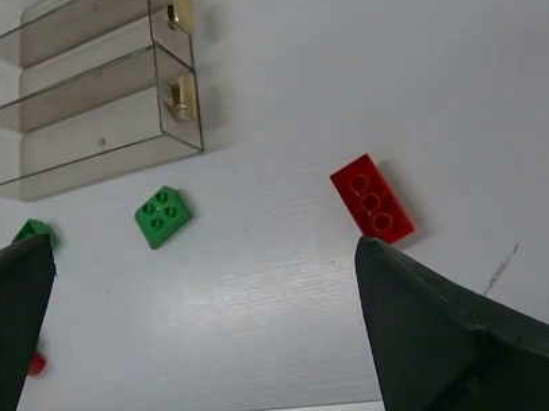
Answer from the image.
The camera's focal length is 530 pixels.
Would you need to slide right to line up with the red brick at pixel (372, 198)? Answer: Yes.
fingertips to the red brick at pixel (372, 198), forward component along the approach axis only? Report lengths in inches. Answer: 5.8 in.
